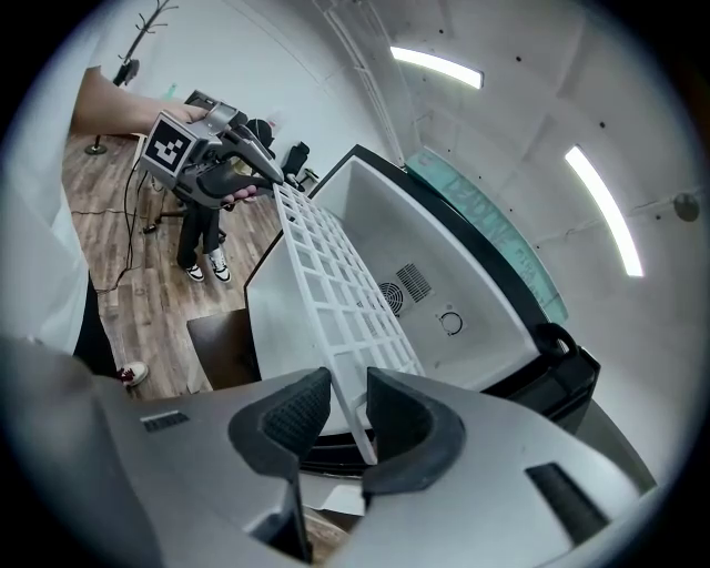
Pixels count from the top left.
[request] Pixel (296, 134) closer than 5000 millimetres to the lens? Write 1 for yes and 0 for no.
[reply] 1
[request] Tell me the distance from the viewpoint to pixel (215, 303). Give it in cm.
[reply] Looks like 102.3 centimetres.
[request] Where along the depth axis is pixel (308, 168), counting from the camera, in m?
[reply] Roughly 3.172 metres from the viewpoint.
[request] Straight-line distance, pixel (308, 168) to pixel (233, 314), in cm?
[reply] Somewhere around 389.3 centimetres.
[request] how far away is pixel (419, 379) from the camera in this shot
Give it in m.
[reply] Its depth is about 0.083 metres.
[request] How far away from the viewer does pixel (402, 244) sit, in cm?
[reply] Approximately 39.8 centimetres.
